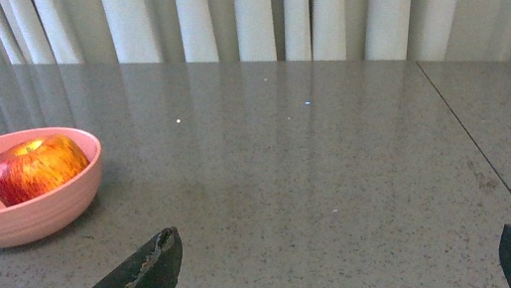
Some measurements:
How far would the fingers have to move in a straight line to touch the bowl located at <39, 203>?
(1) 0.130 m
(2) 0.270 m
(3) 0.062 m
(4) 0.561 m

(2) 0.270 m

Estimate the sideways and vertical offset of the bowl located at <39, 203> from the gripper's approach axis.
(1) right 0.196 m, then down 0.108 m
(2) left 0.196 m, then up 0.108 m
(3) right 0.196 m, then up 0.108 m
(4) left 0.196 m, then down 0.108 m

(4) left 0.196 m, then down 0.108 m

